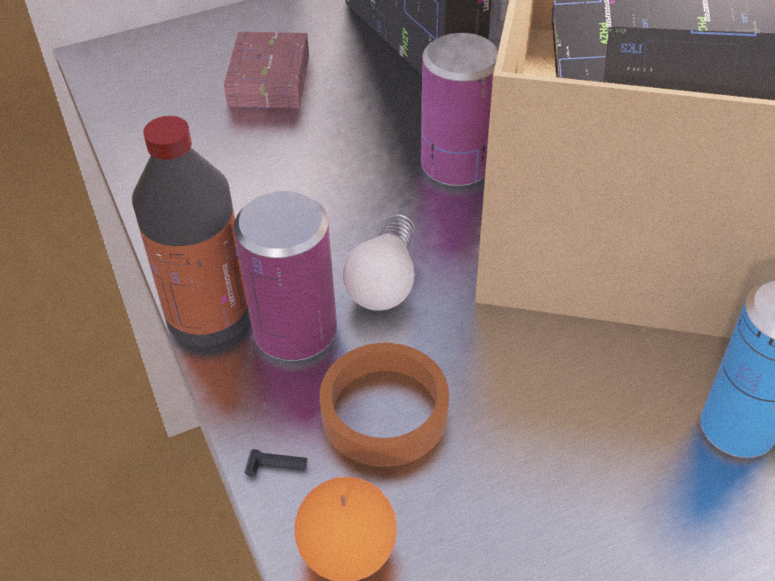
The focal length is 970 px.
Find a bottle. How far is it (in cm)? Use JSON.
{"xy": [190, 237], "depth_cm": 67.2}
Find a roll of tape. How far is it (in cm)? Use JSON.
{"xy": [384, 446], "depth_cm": 66.7}
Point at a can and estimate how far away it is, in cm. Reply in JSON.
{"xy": [457, 107], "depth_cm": 81.0}
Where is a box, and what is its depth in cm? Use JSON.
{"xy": [267, 70], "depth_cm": 95.4}
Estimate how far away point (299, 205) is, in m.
0.687
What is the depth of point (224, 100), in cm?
97.0
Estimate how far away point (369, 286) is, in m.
0.744
